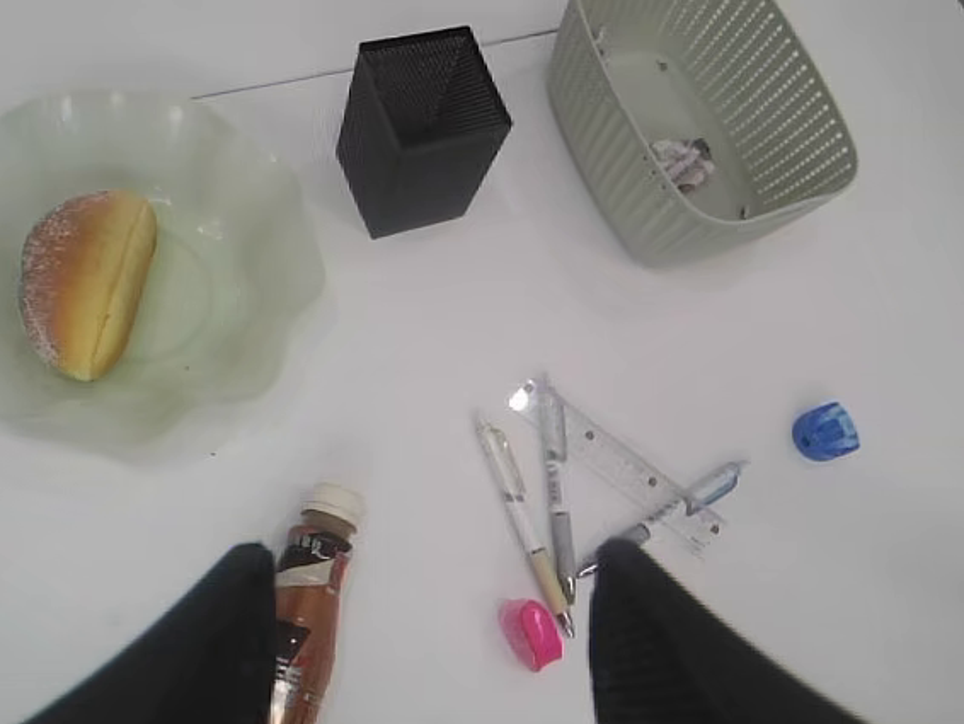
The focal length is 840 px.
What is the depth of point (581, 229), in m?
0.61
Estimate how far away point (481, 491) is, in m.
0.53
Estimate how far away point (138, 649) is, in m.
0.09
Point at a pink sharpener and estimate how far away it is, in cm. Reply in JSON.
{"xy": [527, 622], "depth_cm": 47.2}
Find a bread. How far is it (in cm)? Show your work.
Position in the image: (87, 254)
Opposite edges: (54, 367), (106, 190)
Span in the image = sqrt((106 - 54)^2 + (367 - 190)^2) = 184 px
Physical span ≈ 10.5 cm
Depth = focal length * physical span / span in the image = 840 * 10.5 / 184 = 47.9 cm
